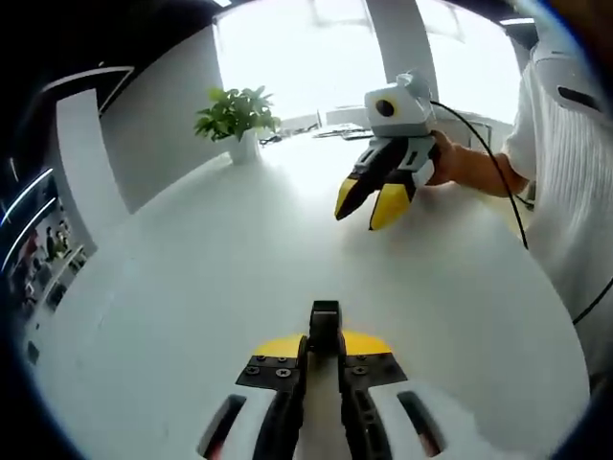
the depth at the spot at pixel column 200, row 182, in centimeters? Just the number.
63.1
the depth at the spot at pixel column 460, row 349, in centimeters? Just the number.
9.4
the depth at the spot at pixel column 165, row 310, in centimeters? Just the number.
17.0
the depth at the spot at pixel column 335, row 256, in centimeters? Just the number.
19.5
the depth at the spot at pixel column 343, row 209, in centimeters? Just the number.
21.5
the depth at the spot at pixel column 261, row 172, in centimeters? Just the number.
50.9
